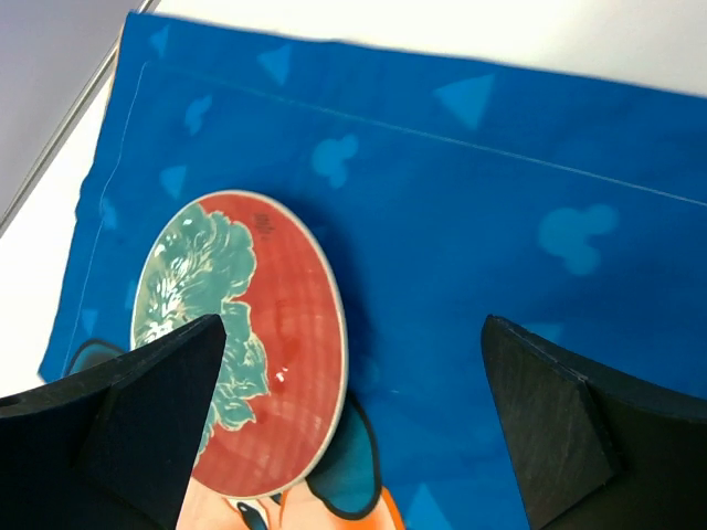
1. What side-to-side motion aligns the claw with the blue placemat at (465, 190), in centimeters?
right: 6.4 centimetres
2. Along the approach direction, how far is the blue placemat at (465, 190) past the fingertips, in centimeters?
approx. 10.8 centimetres
